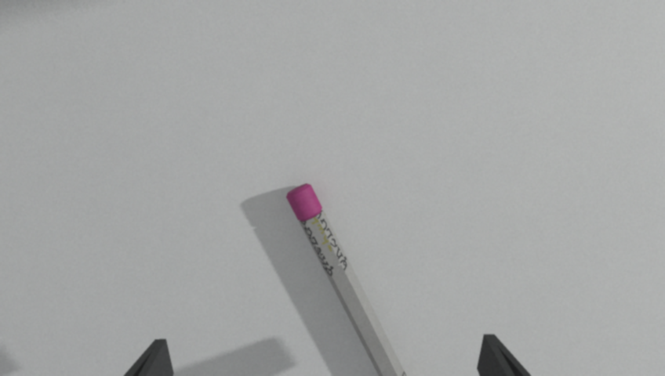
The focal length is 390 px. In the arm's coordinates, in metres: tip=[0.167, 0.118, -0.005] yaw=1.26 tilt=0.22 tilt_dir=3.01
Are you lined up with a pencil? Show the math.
Pencil: at (343, 280)
Where the gripper would land: (329, 302)
Error right in the image ≈ 0.005 m
Error up in the image ≈ 0.014 m
Image right, in the arm's axes = (cos(yaw), sin(yaw)) = (cos(1.26), sin(1.26)) = (0.306, 0.952)
Image up, in the arm's axes = (-sin(yaw), cos(yaw)) = (-0.952, 0.306)
Move = error right × image right + error up × image up = 0.005 × (0.306, 0.952) + 0.014 × (-0.952, 0.306) = (-0.012, 0.009) m
New position = tip + move = (0.167, 0.118) + (-0.012, 0.009) = (0.155, 0.127) m
Length of the move = √((-0.012)² + 0.009²) = 0.015 m
Lined up (within 0.02 m)? 0.015 < 0.02, so yes
